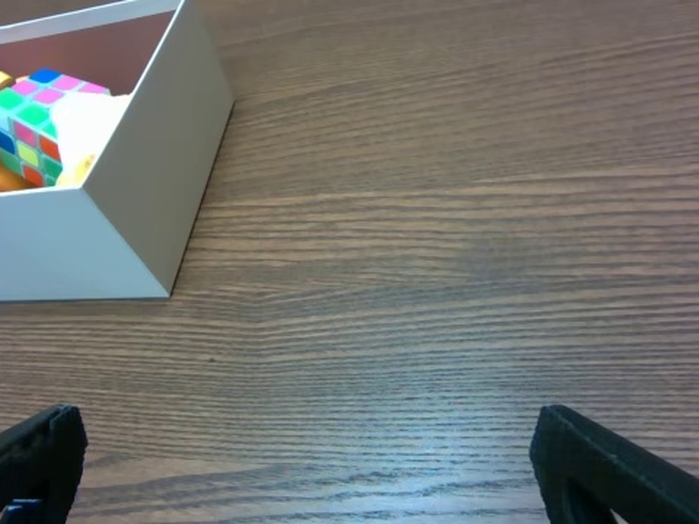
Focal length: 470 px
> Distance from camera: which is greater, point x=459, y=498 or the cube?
the cube
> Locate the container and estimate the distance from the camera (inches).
x=31, y=249, 9.2 inches
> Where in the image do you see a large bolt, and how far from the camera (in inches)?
I can't tell, because I don't see any large bolt.
